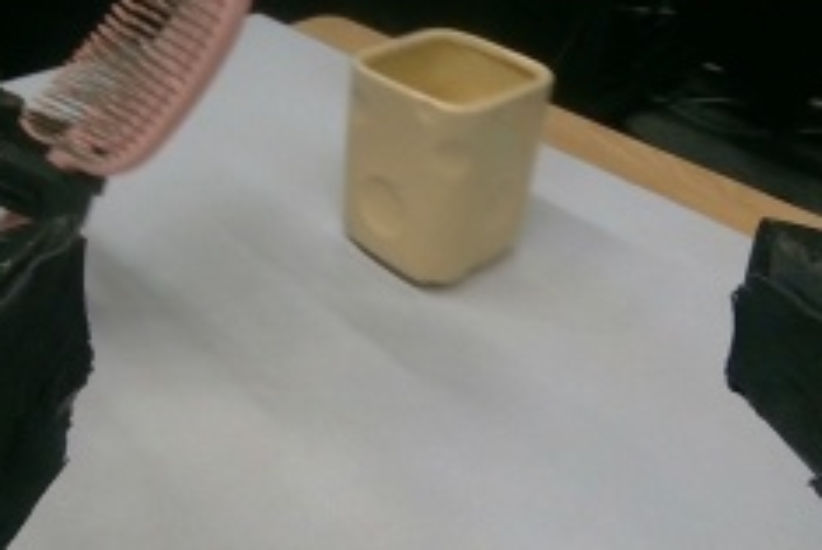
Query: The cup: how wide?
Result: 96 millimeters
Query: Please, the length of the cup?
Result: 135 millimeters
